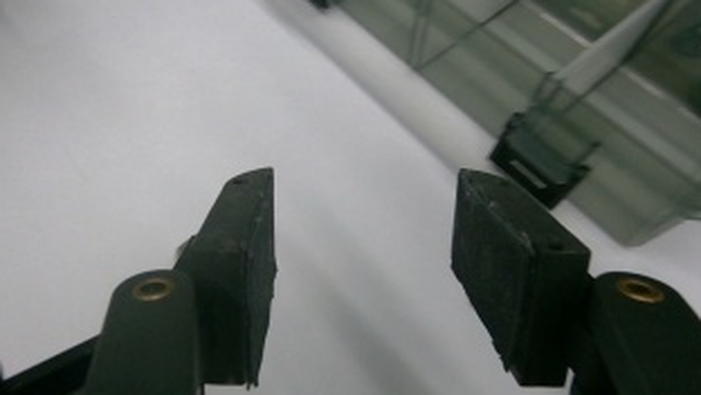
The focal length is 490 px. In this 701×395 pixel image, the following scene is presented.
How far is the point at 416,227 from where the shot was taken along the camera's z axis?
0.163m

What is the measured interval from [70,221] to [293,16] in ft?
0.386

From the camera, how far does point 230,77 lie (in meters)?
0.188

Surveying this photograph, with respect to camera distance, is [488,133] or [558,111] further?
[488,133]

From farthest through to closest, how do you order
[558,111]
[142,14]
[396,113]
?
[142,14], [396,113], [558,111]

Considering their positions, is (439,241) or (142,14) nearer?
(439,241)

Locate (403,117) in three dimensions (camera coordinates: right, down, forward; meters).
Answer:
(0.019, -0.030, 0.181)

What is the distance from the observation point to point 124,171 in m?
0.169

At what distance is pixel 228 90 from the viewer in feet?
0.608

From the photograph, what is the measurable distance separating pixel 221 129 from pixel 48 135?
0.215ft

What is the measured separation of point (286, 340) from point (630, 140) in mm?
108

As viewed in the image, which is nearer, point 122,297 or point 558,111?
point 122,297

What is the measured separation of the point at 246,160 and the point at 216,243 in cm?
10.5

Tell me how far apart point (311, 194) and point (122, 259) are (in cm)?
6.5

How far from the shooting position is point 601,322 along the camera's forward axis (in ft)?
0.219

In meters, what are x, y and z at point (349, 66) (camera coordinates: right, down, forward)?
(-0.001, -0.052, 0.191)

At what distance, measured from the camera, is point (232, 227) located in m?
0.076

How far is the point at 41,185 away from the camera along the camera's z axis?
0.166 meters

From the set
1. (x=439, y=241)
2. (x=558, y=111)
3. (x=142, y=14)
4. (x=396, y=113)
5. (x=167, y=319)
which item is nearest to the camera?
(x=167, y=319)

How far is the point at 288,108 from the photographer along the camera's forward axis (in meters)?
0.182

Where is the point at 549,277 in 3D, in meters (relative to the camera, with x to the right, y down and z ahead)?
(0.028, 0.011, 0.072)

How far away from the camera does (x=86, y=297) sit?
150 millimetres

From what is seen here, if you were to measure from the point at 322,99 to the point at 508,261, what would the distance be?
4.76 inches
